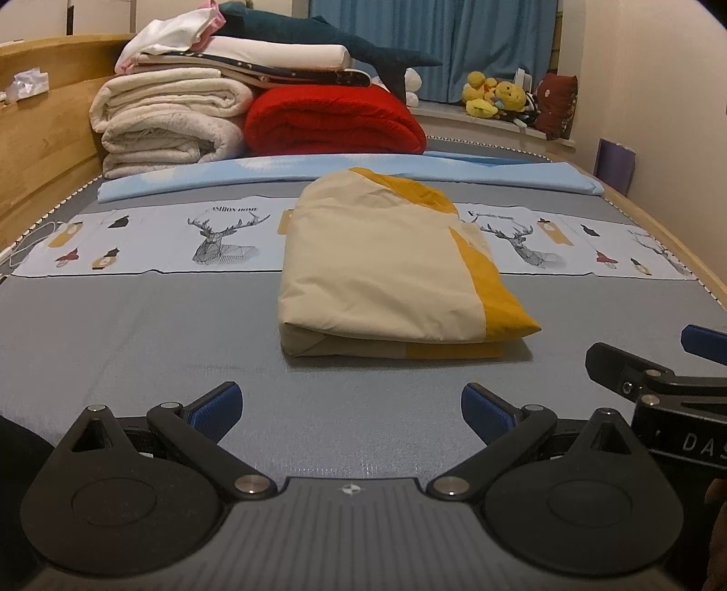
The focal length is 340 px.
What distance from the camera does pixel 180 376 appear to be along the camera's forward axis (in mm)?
351

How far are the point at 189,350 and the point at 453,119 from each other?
1545 mm

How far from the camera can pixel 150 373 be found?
0.348 metres

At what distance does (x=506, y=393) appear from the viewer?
1.152 feet

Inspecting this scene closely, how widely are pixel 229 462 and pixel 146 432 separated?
0.034m

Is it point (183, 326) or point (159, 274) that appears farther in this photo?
point (159, 274)

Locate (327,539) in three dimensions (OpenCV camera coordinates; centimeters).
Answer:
(-0.5, 3.9, 4.7)

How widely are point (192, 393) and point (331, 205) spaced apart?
33.7 cm

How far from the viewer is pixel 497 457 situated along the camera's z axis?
0.069 meters

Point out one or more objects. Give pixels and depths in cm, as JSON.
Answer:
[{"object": "grey bed sheet", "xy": [136, 327], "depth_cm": 40.5}]

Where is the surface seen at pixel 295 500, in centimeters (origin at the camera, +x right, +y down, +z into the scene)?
(-1.1, 3.7, 5.6)

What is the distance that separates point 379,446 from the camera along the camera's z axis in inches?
11.91

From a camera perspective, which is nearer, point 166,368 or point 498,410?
point 498,410

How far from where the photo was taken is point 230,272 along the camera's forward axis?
20.36 inches

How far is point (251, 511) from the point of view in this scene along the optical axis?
0.052 m

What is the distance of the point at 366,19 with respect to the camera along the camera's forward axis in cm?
152.8

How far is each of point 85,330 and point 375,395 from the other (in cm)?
43.2

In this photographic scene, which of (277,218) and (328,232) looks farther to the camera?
(277,218)
